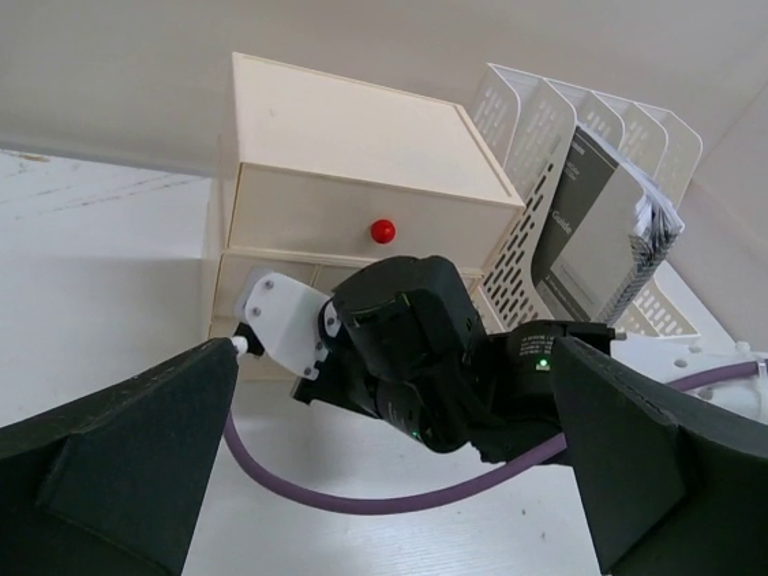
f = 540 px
the red knob at (x=384, y=231) horizontal side vs hand: Left
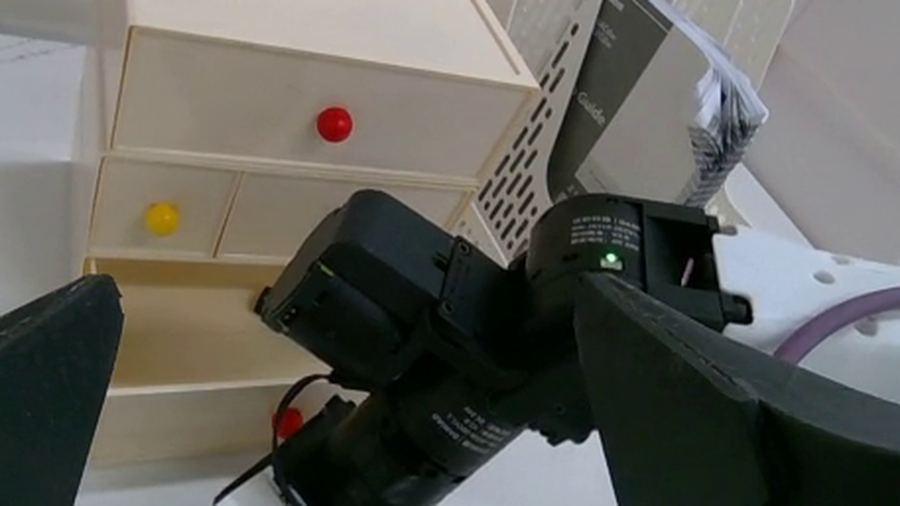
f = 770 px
the red knob at (x=333, y=121) horizontal side vs hand: Left
